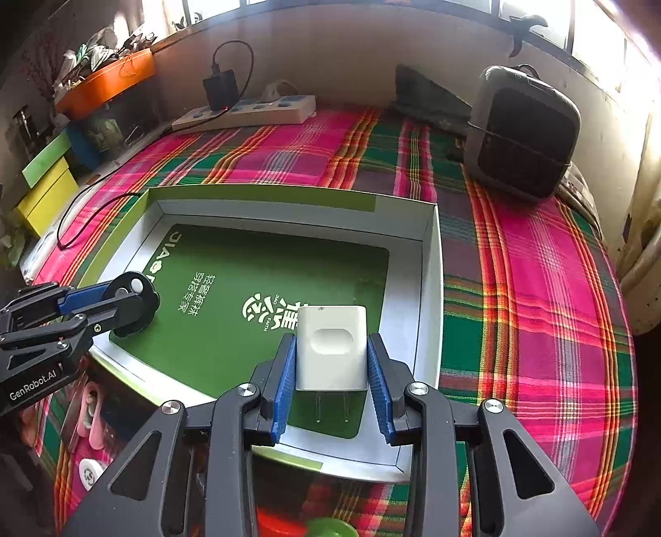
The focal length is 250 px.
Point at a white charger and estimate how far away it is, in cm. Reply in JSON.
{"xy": [331, 334], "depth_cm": 10.8}
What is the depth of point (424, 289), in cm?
14.2
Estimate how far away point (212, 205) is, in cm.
18.1
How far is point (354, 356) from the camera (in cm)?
10.2
